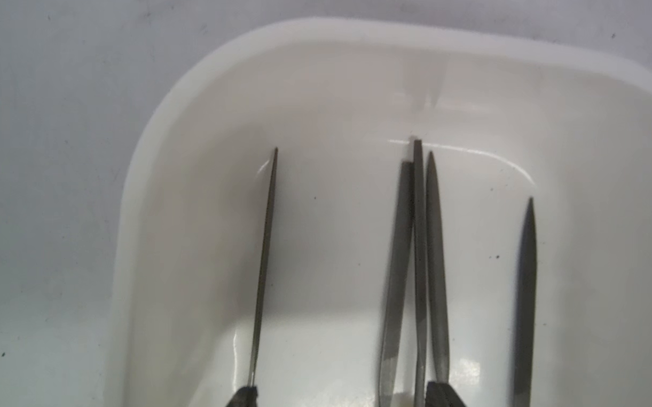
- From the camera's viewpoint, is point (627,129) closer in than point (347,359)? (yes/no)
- Yes.
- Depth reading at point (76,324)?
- 6.0 inches.
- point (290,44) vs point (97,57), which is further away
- Point (97,57).
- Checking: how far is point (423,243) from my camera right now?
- 6.0 inches.
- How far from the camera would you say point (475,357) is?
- 6.2 inches.
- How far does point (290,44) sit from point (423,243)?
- 3.8 inches.
